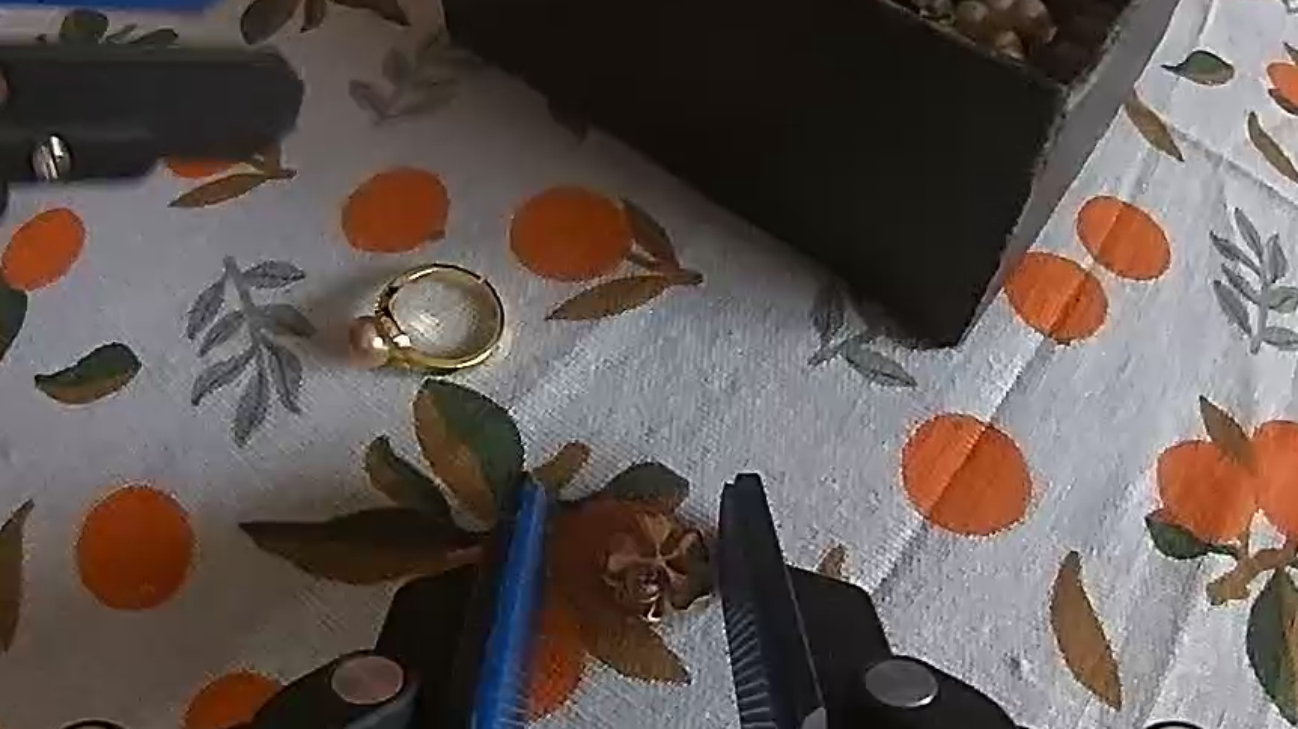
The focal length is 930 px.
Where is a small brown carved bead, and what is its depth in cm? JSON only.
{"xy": [646, 561], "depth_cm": 12.5}
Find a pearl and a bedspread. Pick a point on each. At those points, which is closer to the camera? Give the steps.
Pearl: at (438, 320), depth ≈ 15.3 cm
Bedspread: at (1241, 618), depth ≈ 11.8 cm
Depths: 11.8 < 15.3
Closer: bedspread
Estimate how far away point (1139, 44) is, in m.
0.15
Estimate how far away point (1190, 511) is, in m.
0.13
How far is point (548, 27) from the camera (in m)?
0.17
